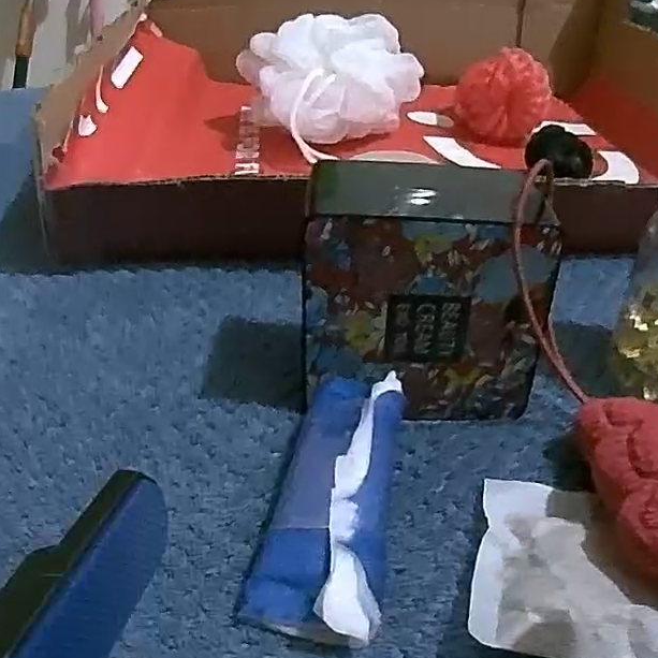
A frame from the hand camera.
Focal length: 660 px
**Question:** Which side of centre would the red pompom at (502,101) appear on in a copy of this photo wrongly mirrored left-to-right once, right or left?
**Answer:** left

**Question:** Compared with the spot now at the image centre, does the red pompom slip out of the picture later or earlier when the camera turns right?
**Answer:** later

